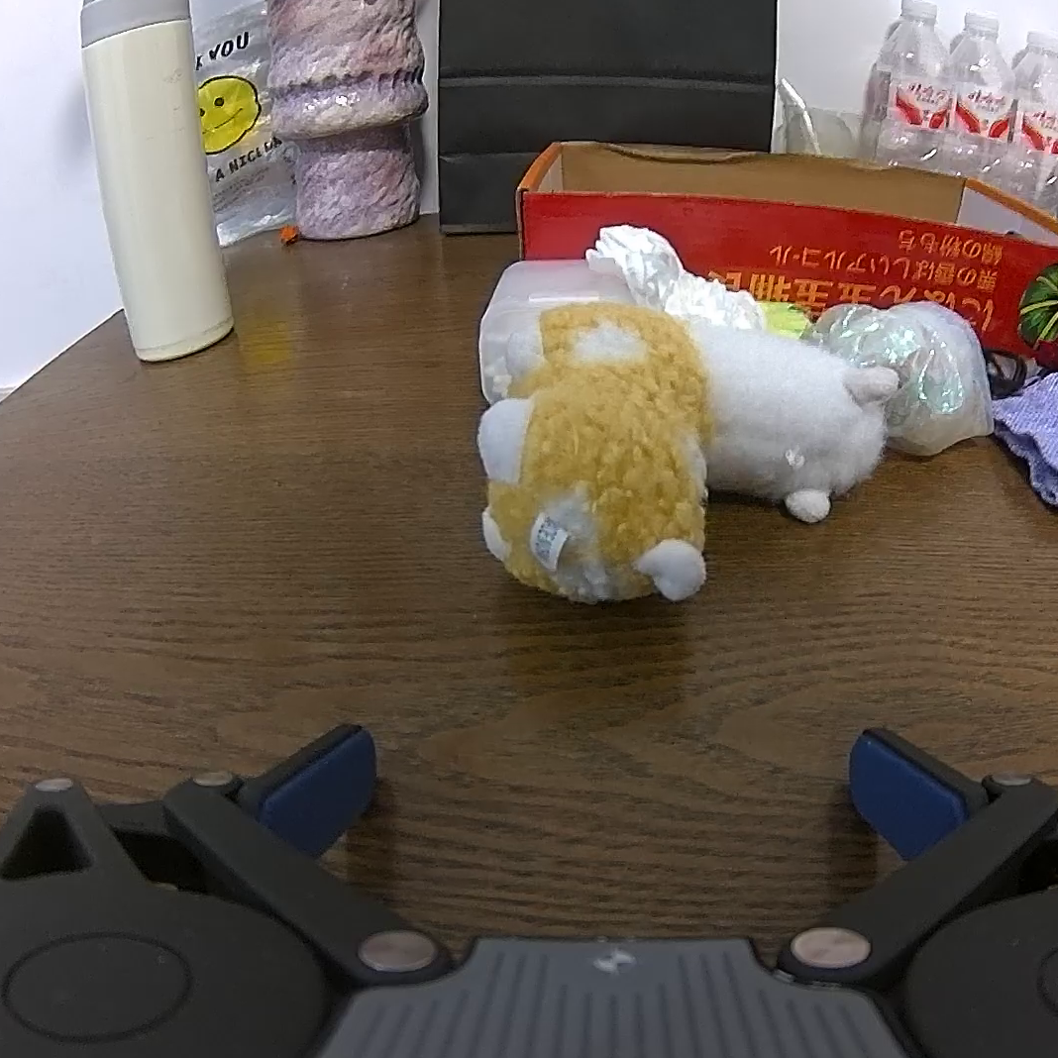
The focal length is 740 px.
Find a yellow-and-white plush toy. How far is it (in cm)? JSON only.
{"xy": [590, 455], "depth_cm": 16.5}
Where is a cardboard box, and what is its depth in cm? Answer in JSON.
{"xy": [805, 231], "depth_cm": 31.6}
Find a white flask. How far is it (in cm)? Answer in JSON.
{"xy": [151, 159], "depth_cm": 28.3}
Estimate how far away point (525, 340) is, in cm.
26.7
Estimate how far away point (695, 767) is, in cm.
15.8
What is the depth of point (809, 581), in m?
0.208
